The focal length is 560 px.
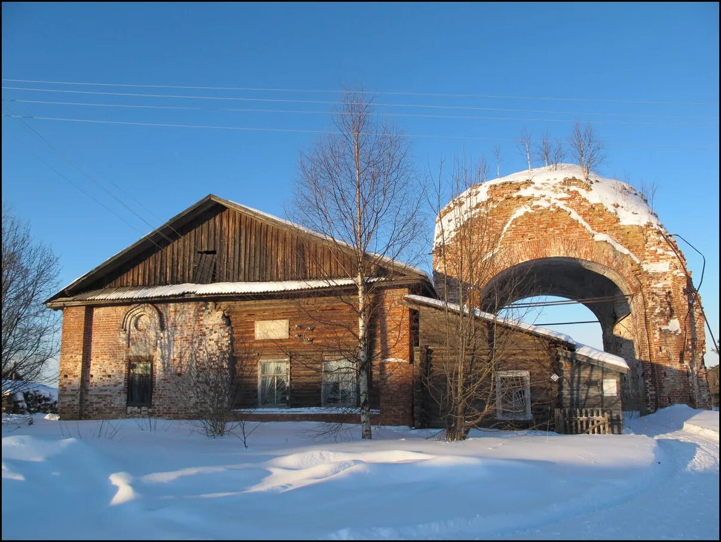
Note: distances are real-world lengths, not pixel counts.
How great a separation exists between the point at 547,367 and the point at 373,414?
452 cm

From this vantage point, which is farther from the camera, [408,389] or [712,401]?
[712,401]

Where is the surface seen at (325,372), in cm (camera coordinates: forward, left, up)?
(1256, 78, -226)

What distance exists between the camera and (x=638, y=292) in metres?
17.2

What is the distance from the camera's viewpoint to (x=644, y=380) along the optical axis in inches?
675

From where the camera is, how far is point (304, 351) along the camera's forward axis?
15594mm

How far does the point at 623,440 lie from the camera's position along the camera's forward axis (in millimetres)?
11016

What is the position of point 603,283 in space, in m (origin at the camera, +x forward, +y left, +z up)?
(21.88, -9.44, -0.50)

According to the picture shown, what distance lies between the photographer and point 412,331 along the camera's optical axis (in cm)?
1477

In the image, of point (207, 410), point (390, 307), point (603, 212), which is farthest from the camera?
point (603, 212)

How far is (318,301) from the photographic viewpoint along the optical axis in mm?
15453

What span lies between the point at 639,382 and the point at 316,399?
1034cm

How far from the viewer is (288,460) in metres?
8.29

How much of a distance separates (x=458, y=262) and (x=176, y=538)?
29.2 ft

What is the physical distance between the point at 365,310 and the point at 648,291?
383 inches

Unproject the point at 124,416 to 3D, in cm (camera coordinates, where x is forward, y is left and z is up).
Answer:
(1659, 695, -427)

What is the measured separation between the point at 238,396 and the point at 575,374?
29.3 feet

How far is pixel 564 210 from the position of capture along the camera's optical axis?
707 inches

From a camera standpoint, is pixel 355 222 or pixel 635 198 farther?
pixel 635 198

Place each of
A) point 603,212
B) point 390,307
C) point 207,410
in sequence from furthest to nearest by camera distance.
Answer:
point 603,212 > point 390,307 > point 207,410

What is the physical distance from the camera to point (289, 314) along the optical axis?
628 inches

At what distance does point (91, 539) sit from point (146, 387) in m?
12.7

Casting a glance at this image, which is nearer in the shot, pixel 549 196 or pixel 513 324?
pixel 513 324
